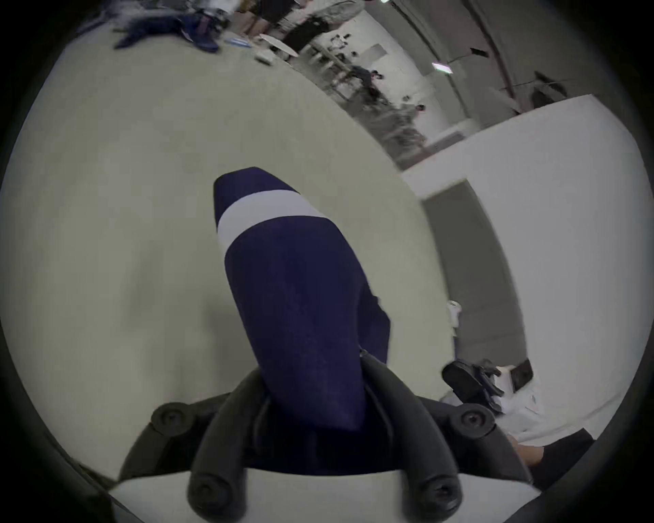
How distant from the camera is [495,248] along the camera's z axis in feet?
2.574

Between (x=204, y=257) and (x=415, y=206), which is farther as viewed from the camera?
(x=415, y=206)

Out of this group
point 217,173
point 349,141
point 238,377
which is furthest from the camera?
point 349,141

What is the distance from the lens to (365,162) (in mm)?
600

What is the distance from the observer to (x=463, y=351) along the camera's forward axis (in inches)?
30.00

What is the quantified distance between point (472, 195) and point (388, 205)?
831 mm

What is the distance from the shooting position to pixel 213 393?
130 millimetres

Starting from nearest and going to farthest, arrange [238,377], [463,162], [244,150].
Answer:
1. [238,377]
2. [244,150]
3. [463,162]

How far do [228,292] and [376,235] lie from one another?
1.189 feet

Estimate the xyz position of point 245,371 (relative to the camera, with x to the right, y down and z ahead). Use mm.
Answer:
(-81, 108, 161)

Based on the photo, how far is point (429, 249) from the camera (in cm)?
86.7

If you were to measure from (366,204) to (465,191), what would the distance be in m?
1.006

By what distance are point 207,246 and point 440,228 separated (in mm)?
1243

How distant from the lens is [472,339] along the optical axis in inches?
29.51

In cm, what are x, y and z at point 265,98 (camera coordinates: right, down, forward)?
(-13.7, -36.1, 31.4)

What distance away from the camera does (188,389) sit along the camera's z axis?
0.116m

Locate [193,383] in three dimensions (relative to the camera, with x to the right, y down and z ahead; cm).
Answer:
(-11.8, 10.6, 12.2)

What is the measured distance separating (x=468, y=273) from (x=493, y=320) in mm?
289

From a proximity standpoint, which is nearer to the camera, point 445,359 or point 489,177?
point 445,359

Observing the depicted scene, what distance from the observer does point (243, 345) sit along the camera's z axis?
6.69 inches

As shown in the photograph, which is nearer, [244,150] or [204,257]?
[204,257]

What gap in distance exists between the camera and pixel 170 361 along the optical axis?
0.115m

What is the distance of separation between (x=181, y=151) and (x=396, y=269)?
498mm
